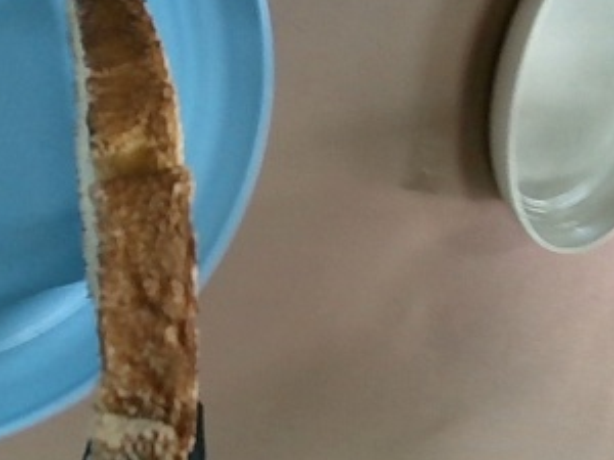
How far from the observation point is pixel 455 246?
17.06 inches

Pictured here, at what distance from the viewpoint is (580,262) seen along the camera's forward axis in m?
0.541

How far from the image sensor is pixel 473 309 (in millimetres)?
470

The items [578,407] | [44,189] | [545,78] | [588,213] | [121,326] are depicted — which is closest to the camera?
[121,326]

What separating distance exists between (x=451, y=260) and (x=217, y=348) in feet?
0.503

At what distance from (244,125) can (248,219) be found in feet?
0.180

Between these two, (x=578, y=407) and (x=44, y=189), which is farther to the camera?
(x=578, y=407)

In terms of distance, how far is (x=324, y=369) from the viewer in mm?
393

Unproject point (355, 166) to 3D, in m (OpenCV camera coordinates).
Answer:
(0.020, -0.028, 0.354)

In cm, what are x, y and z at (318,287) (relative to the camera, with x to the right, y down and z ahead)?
(0.4, 2.5, 36.7)

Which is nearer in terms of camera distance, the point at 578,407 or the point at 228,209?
the point at 228,209

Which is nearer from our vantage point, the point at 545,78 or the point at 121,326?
the point at 121,326

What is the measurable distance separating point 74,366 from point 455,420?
296 millimetres

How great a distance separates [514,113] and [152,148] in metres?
0.289

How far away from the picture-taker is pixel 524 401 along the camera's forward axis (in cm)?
55.9

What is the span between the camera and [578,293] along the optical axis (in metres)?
0.555

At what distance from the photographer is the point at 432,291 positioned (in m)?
0.433

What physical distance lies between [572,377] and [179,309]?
1.729 feet

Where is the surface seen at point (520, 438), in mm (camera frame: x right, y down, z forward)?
(142, 139, 575)

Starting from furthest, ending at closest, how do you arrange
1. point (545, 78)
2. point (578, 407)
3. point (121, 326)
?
1. point (578, 407)
2. point (545, 78)
3. point (121, 326)

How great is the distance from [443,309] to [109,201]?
346 mm

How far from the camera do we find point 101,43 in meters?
0.132

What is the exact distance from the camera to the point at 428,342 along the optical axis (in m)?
0.450
